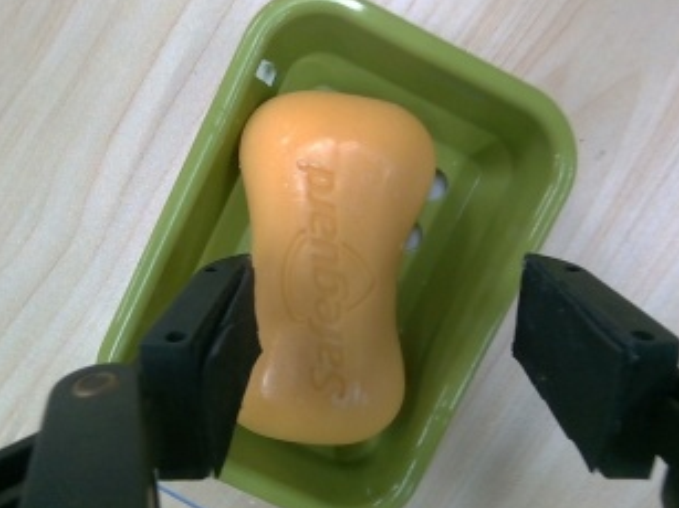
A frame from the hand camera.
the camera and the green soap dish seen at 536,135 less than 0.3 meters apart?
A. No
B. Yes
B. Yes
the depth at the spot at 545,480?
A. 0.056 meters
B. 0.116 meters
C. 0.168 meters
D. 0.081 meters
C. 0.168 meters
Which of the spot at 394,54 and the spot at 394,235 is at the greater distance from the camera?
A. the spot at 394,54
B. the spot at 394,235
A. the spot at 394,54
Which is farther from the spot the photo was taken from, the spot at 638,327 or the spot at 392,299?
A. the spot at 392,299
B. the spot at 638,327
A. the spot at 392,299
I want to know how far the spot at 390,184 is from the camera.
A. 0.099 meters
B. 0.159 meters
A. 0.099 meters
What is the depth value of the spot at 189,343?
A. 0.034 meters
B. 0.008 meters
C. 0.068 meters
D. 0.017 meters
C. 0.068 meters
